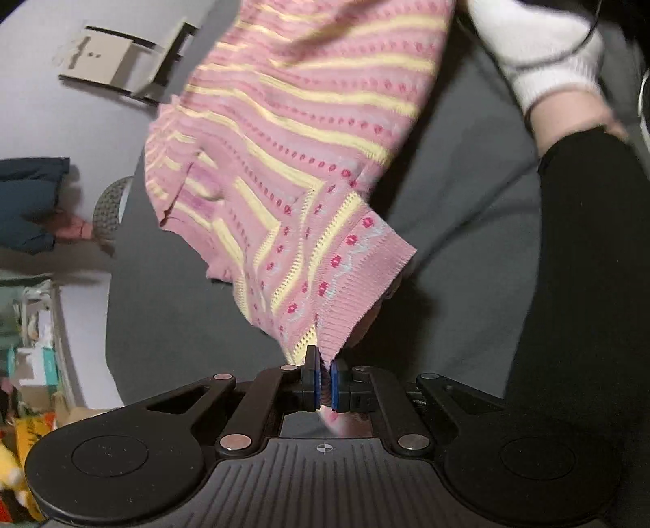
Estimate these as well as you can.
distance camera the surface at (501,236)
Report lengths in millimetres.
181
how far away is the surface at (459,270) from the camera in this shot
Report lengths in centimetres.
19.8
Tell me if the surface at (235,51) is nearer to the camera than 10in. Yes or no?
no
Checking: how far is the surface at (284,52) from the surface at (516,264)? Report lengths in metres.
0.360
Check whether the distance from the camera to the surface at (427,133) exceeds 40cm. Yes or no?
no
